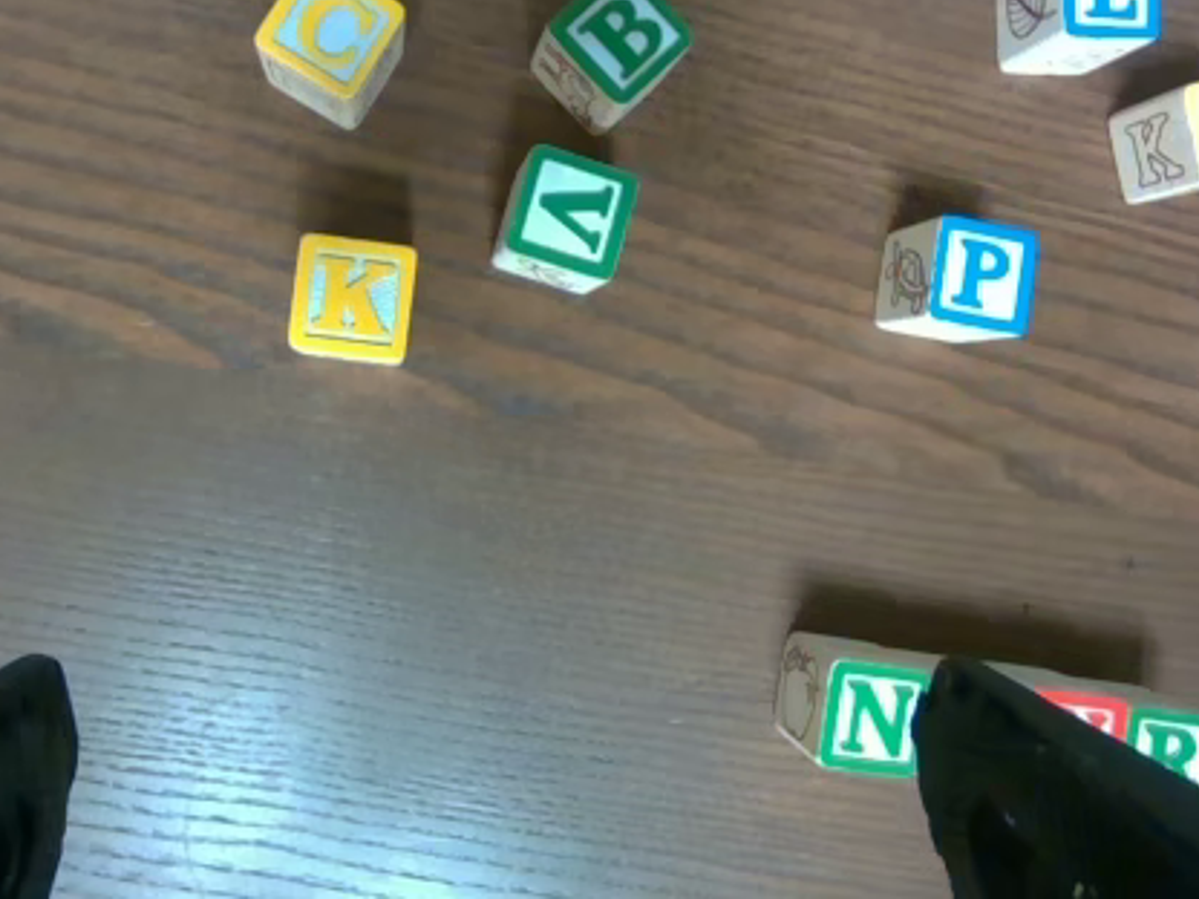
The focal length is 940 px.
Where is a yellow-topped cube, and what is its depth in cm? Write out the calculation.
Location: (355, 275)
Edge pixels: (344, 359), (361, 239)
Size in pixels = sqrt((361 - 344)^2 + (359 - 239)^2) = 121 px
Real size: about 3.1 cm
Distance from the camera = focal length * real size / size in pixels = 940 * 3.1 / 121 = 24.1 cm
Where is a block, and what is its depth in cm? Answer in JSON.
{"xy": [330, 36], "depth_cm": 24.2}
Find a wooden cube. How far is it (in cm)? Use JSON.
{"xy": [1079, 1], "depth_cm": 26.6}
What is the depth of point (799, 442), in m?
0.285
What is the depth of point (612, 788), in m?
0.276
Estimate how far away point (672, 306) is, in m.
0.281
